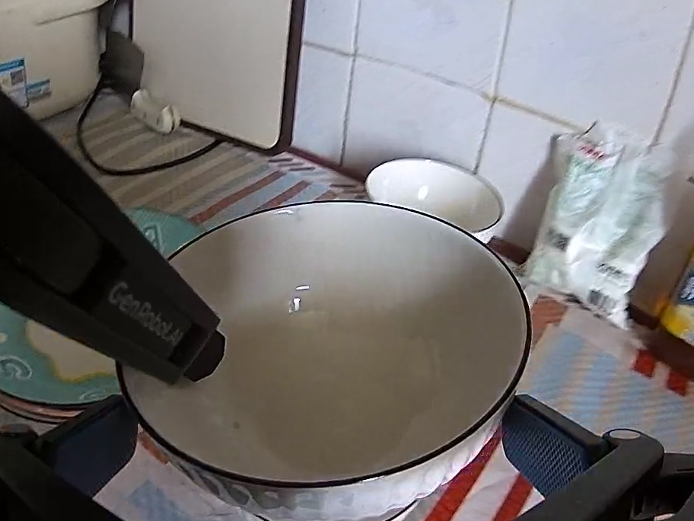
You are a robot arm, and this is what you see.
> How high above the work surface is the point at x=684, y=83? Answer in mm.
Its height is 201 mm.
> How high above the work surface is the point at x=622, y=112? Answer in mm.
Its height is 157 mm.
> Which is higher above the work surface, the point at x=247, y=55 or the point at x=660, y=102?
It's the point at x=660, y=102.
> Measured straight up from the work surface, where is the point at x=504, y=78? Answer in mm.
Its height is 147 mm.
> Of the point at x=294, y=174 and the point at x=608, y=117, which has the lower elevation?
It's the point at x=294, y=174.
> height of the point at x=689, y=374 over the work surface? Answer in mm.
Its height is 0 mm.
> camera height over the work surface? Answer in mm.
The camera is at 293 mm.
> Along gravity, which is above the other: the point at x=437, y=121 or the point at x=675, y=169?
It's the point at x=675, y=169.
